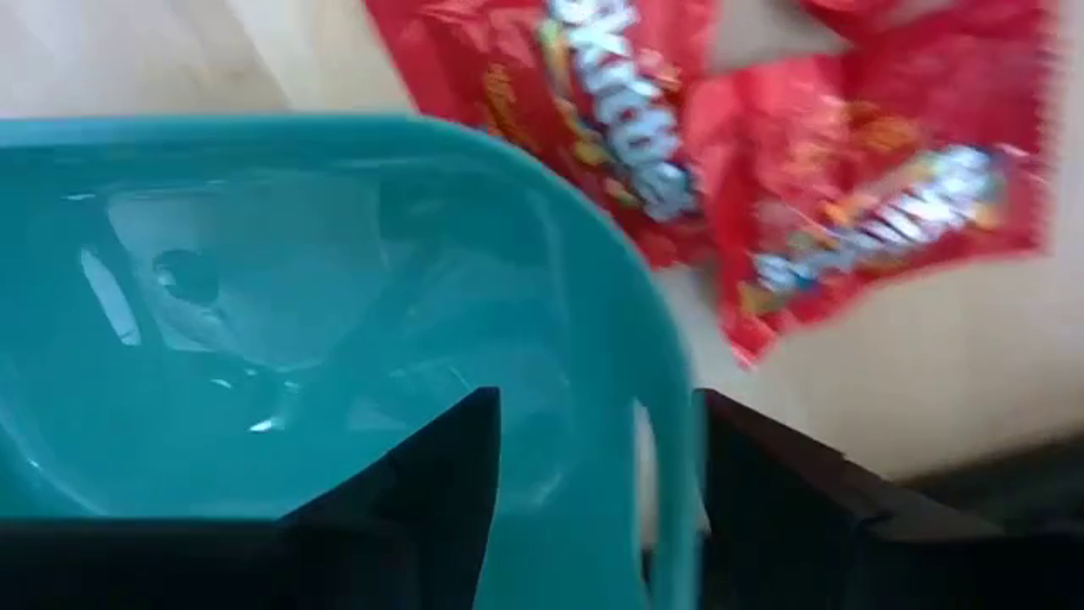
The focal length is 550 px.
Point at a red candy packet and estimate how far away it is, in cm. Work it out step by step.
Position in the image: (878, 185)
Endpoints: (714, 226), (1042, 122)
Size in the image = √((1042 − 714)² + (226 − 122)²) = 344 px
Real size ≈ 7.4 cm
Distance = focal length × real size ÷ size in the image = 550 × 7.4 ÷ 344 = 11.8 cm
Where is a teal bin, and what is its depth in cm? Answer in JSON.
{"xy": [283, 273], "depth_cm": 14.7}
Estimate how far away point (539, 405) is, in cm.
16.1
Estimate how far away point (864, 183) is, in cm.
11.8
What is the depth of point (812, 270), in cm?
12.7
